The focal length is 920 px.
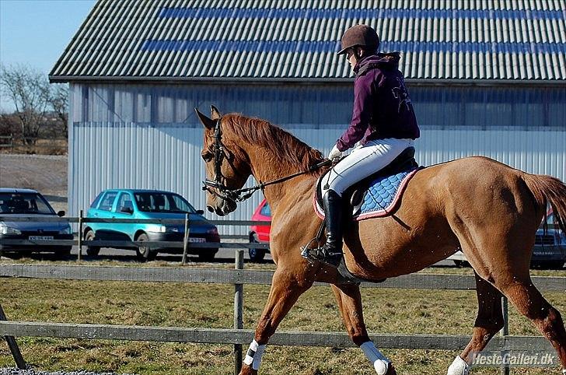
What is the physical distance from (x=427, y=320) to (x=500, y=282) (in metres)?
5.51

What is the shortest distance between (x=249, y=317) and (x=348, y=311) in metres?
4.39

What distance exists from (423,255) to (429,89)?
948 inches

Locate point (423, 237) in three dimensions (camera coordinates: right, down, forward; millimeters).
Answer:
(1086, 388, 7121)

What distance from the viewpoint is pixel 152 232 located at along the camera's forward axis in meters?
22.5

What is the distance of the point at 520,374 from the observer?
9484 mm

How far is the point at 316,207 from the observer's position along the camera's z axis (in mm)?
7855

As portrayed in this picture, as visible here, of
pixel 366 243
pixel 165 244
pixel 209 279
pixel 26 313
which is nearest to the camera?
pixel 366 243

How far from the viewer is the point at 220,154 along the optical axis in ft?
28.8

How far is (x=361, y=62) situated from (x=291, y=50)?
2527 cm

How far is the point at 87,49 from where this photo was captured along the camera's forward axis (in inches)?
1310

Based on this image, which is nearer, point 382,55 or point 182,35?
point 382,55

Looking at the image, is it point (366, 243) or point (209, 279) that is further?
point (209, 279)

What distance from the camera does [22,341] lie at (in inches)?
426

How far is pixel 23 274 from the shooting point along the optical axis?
9.38 meters

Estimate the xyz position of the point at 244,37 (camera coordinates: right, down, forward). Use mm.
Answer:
(-1404, -5462, 33594)

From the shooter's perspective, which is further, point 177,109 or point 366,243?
point 177,109

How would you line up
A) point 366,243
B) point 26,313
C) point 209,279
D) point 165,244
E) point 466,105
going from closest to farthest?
point 366,243 → point 209,279 → point 26,313 → point 165,244 → point 466,105

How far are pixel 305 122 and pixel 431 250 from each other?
24193 mm

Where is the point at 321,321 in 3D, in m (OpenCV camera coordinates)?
(0.50, 1.74, 11.96)

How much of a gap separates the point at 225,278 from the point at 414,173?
2580 mm

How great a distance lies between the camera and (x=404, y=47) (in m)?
32.5

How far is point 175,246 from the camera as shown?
21.3 meters
